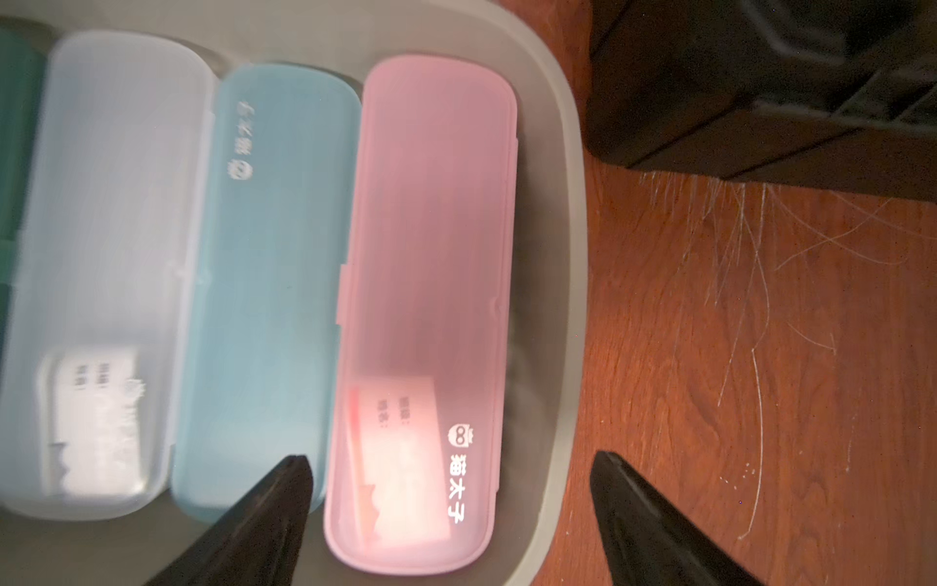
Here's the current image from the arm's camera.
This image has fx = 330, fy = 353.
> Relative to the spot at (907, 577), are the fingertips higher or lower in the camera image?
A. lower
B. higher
B. higher
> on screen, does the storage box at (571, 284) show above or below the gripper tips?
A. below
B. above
B. above
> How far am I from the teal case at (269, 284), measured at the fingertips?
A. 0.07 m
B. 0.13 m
B. 0.13 m
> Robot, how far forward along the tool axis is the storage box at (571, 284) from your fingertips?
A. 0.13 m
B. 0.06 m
B. 0.06 m
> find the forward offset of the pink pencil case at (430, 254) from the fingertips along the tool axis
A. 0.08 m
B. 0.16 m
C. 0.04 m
A. 0.08 m
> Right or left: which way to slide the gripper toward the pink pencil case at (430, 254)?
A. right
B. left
B. left
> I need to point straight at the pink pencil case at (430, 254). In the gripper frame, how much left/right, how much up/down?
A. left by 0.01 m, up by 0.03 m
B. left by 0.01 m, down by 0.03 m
A. left by 0.01 m, up by 0.03 m
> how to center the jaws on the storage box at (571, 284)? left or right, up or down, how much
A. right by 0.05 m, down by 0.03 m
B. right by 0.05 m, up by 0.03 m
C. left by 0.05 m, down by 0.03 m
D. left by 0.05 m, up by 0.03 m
B. right by 0.05 m, up by 0.03 m
